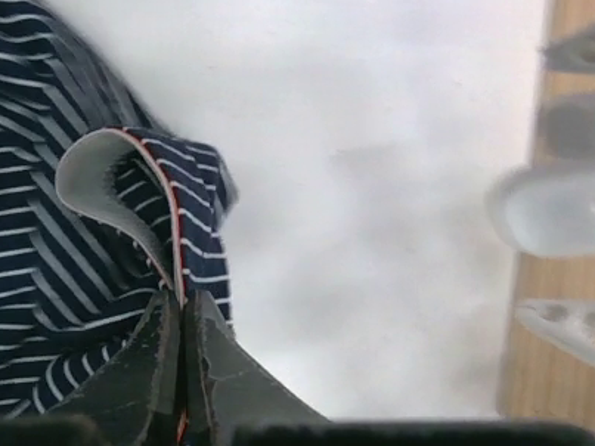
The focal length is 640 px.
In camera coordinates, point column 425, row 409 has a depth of thirty-one centimetres.
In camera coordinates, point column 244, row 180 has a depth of twenty-four centimetres.
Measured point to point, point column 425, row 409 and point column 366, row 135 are thirteen centimetres apart.
